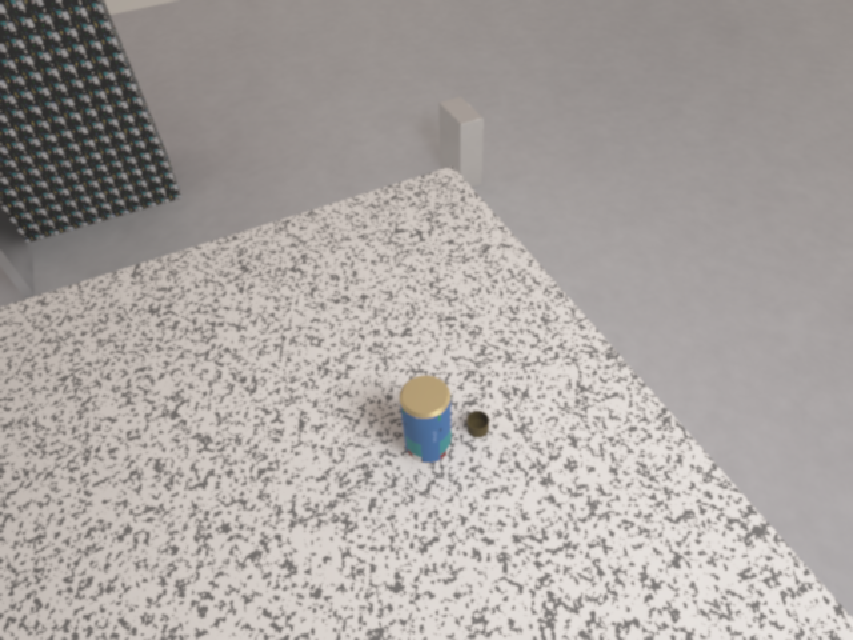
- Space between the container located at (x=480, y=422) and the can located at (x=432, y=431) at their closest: 26mm
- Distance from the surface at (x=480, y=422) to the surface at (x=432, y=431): 124mm
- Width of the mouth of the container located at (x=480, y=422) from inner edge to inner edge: 29mm
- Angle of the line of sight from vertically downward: 42 deg
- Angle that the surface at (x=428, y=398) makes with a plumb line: 90 deg
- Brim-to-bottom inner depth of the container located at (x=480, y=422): 20mm
